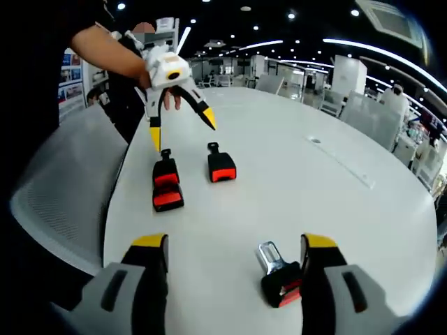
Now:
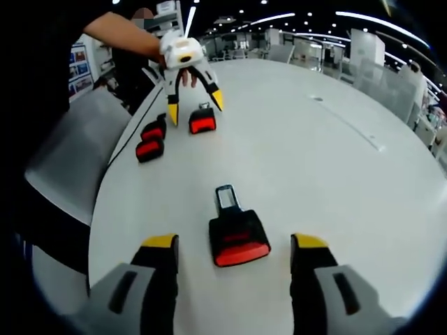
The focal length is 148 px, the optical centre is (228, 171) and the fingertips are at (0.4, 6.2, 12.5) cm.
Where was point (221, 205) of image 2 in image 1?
[266, 260]
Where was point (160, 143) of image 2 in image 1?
[179, 191]
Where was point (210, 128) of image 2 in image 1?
[230, 177]
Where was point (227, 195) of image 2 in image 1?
[270, 250]
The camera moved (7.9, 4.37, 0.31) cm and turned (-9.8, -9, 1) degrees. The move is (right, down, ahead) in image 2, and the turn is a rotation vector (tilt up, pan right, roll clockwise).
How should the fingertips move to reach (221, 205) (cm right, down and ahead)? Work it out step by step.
Match in image 1: (266, 260)
Lens distortion: too large to triangulate
Estimated depth ≈ 14.4 cm
Right of the camera = (x - centre x) × depth / focal length = (221 - 228) × 14.4 / 148 = -0.7 cm
Down from the camera = (y - centre y) × depth / focal length = (205 - 171) × 14.4 / 148 = 3.3 cm
From the fingertips = (right, down, depth) - fingertips = (-0.7, 3.3, 14.4) - (0.4, 6.2, 12.5) = (-1.1, -2.9, 1.9) cm
Would the fingertips close on that exact spot? no
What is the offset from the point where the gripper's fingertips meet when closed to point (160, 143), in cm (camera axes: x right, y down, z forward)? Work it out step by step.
Match in image 1: (179, 191)
Lens distortion: too large to triangulate
Estimated depth ≈ 23.5 cm
Right of the camera ≈ -11.7 cm
Down from the camera ≈ -4.8 cm
From the fingertips = (right, down, depth) - fingertips = (-11.7, -4.8, 23.5) - (0.4, 6.2, 12.5) = (-12.1, -11.0, 11.0) cm
Would the fingertips close on that exact spot? no
